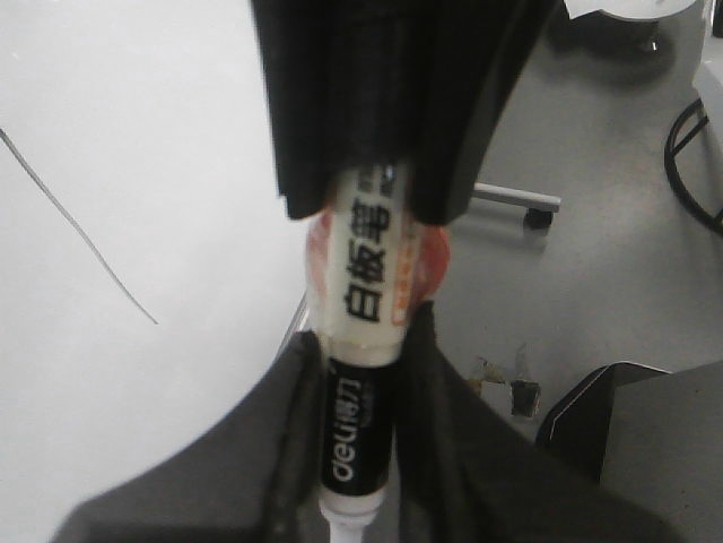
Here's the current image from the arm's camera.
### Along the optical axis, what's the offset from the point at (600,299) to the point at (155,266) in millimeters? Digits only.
-760

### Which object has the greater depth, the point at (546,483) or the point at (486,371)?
point at (486,371)

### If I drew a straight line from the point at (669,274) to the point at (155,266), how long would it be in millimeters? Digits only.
1069

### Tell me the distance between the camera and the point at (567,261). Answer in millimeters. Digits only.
1171

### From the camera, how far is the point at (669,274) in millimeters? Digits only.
1119

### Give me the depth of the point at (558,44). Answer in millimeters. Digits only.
1492

